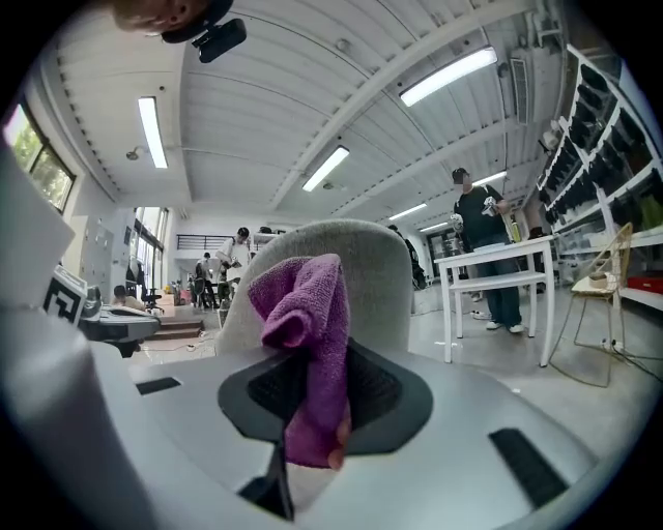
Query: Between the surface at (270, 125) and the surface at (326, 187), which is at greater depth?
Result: The surface at (326, 187)
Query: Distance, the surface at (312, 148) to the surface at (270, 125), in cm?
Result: 73 cm
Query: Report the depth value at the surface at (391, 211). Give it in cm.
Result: 498 cm
